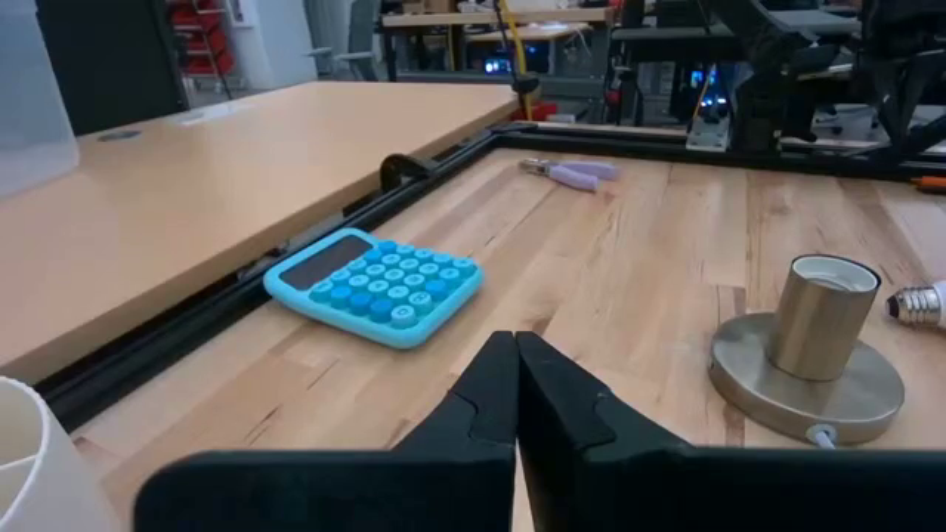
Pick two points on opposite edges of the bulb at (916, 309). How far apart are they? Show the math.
Real span ≈ 2.5 cm
Edges: (916, 287), (916, 324)
Apparent span = 324 - 287 = 37 px
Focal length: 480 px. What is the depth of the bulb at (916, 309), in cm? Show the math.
Depth = focal length * real span / apparent span = 480 * 2.5 / 37 = 32.4 cm
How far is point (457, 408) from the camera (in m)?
0.07
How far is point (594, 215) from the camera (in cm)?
52.2
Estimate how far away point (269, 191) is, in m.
0.61
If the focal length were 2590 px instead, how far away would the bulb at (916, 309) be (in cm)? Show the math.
Depth = focal length * real span / apparent span = 2590 * 2.5 / 37 = 175.0 cm
